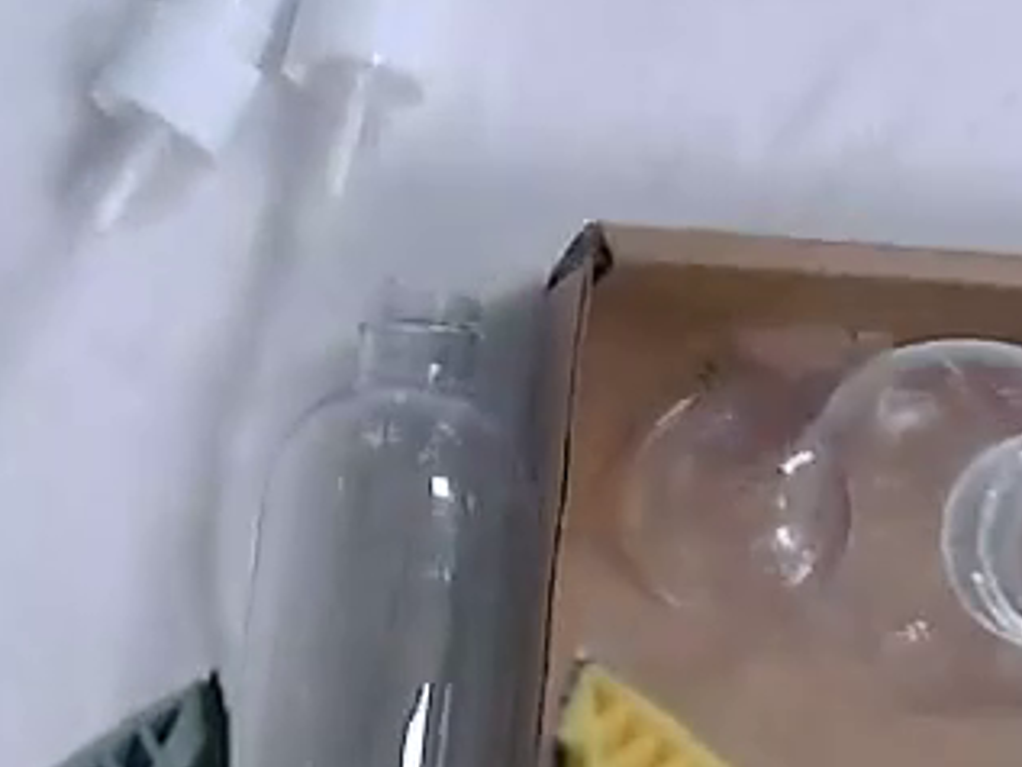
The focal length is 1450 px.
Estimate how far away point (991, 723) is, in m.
0.26
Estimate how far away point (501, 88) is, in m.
0.26
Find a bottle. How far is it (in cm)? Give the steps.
Pixel: (378, 646)
Edges: (240, 669), (510, 687)
Size in the image = √((510 - 240)² + (687 - 669)²) = 271 px
Physical size ≈ 4.7 cm
Depth = focal length · physical size / size in the image = 1450 · 4.7 / 271 = 25.1 cm
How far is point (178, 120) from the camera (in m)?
0.24
